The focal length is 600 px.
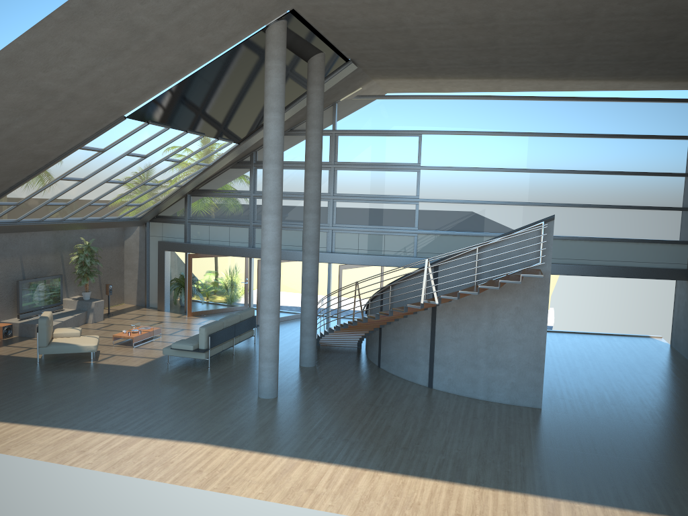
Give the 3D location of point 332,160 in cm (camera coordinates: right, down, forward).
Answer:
(-34, -277, 1701)

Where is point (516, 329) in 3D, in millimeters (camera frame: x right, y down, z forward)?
(3243, 1347, 11213)

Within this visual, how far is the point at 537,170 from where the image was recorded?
16057 millimetres

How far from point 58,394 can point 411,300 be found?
7.08 m

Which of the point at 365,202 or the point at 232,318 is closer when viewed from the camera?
the point at 232,318

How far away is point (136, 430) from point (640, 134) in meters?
14.2

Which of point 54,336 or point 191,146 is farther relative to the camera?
point 191,146

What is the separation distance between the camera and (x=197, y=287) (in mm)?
18745

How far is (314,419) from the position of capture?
10.3 metres

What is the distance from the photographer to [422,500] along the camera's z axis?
24.9ft

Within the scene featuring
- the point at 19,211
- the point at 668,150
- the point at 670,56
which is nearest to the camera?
the point at 670,56

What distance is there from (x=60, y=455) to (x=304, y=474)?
11.6 feet

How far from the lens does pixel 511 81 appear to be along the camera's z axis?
52.7 feet

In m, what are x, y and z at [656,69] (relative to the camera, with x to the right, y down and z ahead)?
(7.41, -4.47, 14.14)

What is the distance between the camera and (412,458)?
28.9 ft

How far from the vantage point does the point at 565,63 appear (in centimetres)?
1385

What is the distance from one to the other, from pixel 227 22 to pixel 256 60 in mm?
1836

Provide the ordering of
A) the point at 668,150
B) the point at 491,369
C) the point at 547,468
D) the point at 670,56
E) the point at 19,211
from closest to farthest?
the point at 547,468 < the point at 491,369 < the point at 670,56 < the point at 19,211 < the point at 668,150

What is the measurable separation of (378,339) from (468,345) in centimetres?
262

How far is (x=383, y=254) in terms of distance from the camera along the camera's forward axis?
666 inches

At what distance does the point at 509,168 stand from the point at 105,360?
11.3 m

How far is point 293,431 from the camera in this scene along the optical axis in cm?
968

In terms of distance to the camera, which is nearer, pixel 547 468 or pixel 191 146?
pixel 547 468
